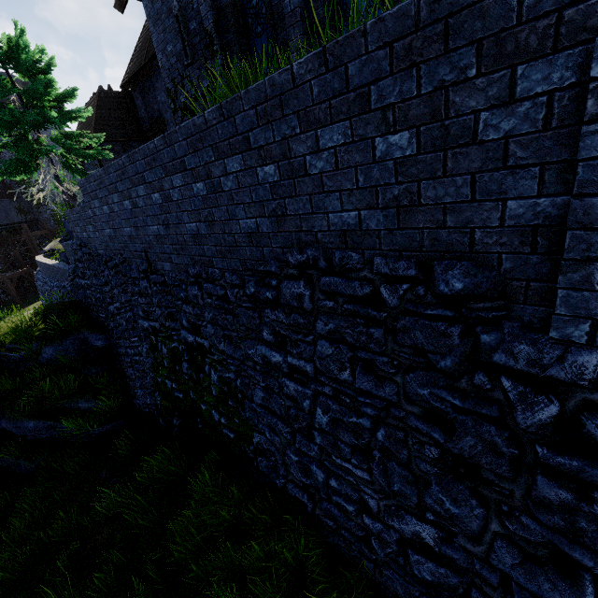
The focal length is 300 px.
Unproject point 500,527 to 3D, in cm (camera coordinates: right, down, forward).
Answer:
(172, 195, 256)

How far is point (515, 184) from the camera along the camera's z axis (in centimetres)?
195

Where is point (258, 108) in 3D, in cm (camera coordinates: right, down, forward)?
(-42, -197, 309)

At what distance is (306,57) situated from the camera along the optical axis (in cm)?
255

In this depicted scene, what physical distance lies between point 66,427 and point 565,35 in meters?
12.2

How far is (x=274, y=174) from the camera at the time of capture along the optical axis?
10.8 feet

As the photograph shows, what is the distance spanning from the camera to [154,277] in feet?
21.9

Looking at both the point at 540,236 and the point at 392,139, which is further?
the point at 392,139

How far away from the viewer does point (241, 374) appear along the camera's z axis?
5055 millimetres

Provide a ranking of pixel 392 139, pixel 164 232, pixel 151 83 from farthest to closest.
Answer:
pixel 151 83
pixel 164 232
pixel 392 139

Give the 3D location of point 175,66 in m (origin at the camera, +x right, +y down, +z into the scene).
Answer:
(-4.36, -8.18, 10.54)

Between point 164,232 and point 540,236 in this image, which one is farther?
point 164,232

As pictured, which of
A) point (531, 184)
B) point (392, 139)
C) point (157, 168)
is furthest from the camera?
point (157, 168)

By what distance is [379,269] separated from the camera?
2.79 m

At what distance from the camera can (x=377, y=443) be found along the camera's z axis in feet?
10.6

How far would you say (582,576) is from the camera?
219cm

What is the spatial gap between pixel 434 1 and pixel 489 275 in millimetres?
1809

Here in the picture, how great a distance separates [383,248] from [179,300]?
4733 mm

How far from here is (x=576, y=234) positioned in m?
1.77

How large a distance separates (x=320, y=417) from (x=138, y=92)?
21881 millimetres

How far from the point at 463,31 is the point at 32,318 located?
14460 millimetres

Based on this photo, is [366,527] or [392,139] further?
[366,527]

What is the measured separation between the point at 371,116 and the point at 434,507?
3601 millimetres
